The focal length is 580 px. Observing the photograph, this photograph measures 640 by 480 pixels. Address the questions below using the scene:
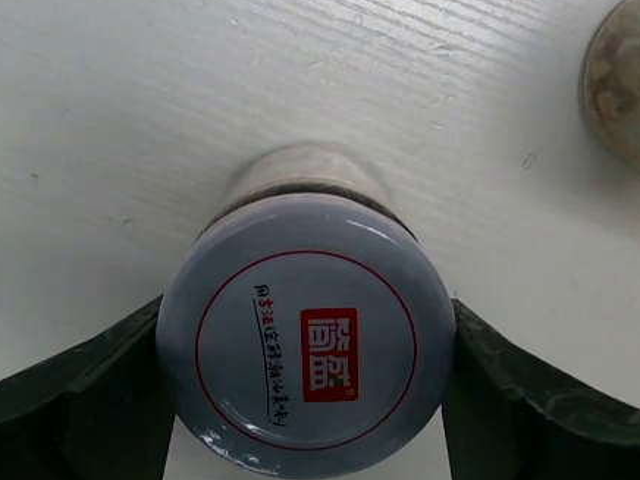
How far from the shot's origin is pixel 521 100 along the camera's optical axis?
7.72 inches

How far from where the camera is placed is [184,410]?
0.388ft

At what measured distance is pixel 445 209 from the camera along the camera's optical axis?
20.6 centimetres

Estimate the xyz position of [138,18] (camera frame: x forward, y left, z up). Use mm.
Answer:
(184, 58, 71)

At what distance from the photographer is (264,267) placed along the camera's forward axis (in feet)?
0.36

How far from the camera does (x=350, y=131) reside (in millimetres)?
197

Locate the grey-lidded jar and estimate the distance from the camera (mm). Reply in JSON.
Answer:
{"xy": [307, 339], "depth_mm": 114}

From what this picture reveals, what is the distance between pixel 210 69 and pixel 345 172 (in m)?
0.06

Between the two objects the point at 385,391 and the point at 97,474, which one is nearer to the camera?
the point at 97,474

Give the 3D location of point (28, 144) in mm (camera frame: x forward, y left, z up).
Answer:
(194, 97, 32)

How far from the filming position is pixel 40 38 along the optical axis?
0.606 feet

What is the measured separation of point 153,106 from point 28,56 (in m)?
0.04

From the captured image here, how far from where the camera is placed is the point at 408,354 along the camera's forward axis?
0.12 metres

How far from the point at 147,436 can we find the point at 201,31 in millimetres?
128

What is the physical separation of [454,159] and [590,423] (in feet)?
0.47

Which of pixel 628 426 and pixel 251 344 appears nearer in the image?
pixel 628 426

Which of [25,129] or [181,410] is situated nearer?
[181,410]

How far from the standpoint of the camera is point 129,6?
183 millimetres
